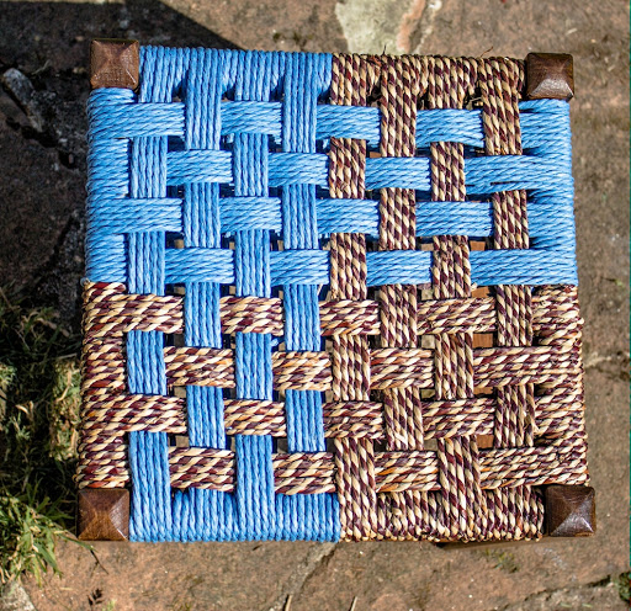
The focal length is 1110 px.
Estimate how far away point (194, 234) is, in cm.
78.0
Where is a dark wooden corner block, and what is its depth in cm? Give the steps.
Pixel: (104, 514)
Endpoints: (100, 540), (107, 488)
Size in the image = √((107 - 100)² + (540 - 488)²) = 52 px
Physical size ≈ 3.6 cm
Depth = focal length × physical size / size in the image = 1110 × 3.6 / 52 = 76.8 cm
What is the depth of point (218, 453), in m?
0.77
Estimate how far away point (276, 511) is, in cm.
77.1
